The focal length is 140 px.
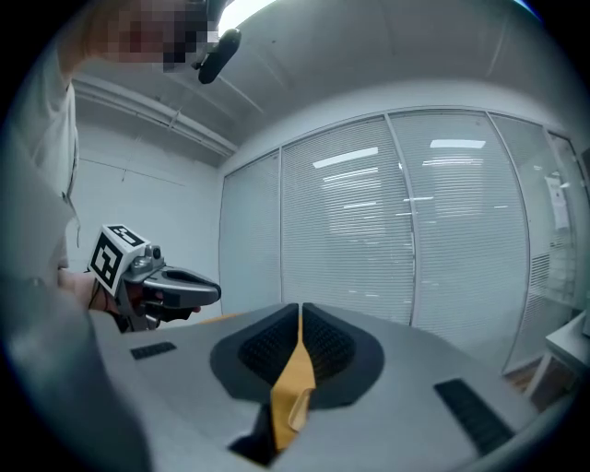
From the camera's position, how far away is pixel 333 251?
3.300 feet

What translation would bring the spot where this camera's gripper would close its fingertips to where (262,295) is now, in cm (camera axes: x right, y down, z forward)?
(-33.6, 56.0, 118.9)

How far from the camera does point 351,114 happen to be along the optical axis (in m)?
0.98

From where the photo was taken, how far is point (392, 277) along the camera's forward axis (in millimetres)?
789

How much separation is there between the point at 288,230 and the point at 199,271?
4.394 feet

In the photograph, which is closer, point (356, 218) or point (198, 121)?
point (356, 218)

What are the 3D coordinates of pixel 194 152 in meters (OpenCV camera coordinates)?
(-1.499, -1.197, 1.612)

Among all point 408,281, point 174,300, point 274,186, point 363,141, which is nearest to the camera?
point 174,300

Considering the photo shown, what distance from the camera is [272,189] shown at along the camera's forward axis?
52.77 inches

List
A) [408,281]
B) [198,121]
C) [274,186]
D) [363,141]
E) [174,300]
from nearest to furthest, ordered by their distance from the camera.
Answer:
[174,300], [408,281], [363,141], [274,186], [198,121]

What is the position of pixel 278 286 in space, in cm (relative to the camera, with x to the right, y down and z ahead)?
(-16.2, 47.4, 120.8)

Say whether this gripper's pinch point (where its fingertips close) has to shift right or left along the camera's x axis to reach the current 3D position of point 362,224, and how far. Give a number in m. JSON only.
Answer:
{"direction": "right", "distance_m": 0.466}

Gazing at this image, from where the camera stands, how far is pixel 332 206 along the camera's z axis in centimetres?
103.6

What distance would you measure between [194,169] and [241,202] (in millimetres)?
980

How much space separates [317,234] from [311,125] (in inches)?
42.69

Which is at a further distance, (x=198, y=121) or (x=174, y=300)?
(x=198, y=121)

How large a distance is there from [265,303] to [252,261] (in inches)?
17.61

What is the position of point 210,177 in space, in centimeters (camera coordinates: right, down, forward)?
(-129.3, -84.6, 181.6)

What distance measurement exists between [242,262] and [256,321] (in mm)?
1525

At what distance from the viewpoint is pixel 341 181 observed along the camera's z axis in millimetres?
1013

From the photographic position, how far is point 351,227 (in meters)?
0.95

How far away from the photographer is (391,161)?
831 mm

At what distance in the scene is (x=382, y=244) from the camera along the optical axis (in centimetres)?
84.2

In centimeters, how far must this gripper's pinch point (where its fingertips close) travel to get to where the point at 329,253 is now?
94.9

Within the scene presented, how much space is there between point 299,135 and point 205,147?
5.178ft

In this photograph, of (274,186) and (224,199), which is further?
(224,199)

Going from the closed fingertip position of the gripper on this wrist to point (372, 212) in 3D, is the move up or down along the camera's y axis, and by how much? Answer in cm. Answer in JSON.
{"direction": "up", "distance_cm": 20.0}
